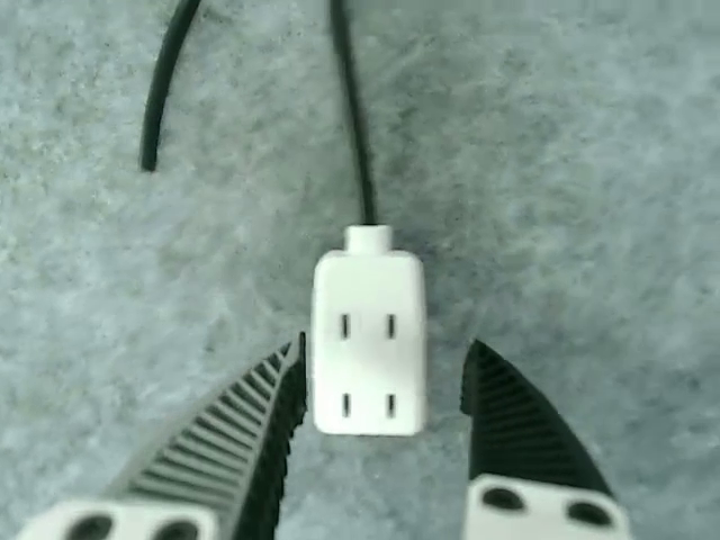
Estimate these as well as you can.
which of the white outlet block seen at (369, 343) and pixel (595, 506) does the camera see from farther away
The white outlet block seen at (369, 343).
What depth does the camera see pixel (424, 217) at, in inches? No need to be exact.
5 in.
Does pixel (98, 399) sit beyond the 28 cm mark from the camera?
No.
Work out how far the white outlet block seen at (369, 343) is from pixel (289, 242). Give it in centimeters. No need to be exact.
4 cm.
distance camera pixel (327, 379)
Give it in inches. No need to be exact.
5 in.
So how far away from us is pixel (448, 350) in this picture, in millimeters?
139 mm.
